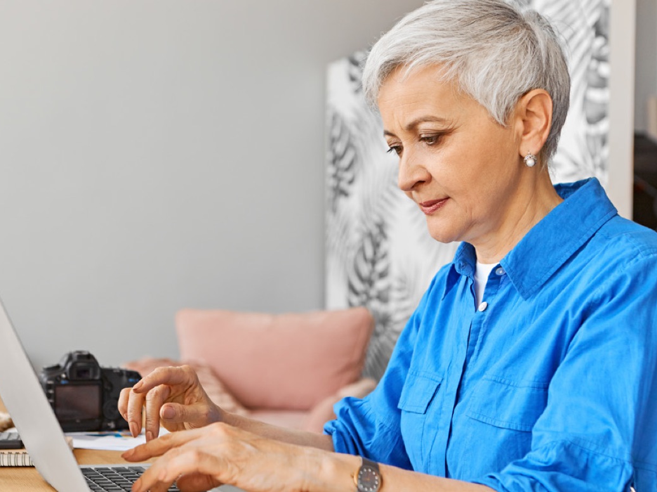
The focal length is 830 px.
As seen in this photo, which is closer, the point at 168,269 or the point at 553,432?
the point at 553,432

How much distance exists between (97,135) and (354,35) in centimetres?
138

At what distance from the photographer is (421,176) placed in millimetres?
1184

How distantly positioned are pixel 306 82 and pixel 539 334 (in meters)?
3.23

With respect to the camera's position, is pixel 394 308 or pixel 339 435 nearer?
pixel 339 435

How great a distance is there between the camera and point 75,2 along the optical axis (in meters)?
3.72

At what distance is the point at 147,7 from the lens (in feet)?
12.6

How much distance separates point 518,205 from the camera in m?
1.21

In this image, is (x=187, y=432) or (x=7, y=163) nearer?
(x=187, y=432)

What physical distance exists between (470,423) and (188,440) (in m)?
0.41

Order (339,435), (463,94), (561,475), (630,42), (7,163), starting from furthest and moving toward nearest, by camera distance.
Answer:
(7,163) → (630,42) → (339,435) → (463,94) → (561,475)

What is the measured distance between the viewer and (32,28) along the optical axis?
365cm

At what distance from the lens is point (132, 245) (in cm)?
386

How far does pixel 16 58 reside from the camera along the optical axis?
3.64 m

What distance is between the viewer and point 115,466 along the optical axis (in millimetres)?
1252

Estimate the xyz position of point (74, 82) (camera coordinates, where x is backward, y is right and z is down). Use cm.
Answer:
(-373, -113, -73)

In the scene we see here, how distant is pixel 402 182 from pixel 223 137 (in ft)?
9.47

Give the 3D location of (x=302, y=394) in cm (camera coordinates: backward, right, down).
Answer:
(-333, -10, 59)

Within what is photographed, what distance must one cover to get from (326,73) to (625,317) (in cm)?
337

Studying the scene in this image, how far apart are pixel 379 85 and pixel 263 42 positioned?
2.96 m

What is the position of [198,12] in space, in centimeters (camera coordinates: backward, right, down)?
(-392, -61, -110)

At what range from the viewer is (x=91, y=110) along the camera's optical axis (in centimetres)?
377

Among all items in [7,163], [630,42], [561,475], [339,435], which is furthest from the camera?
[7,163]
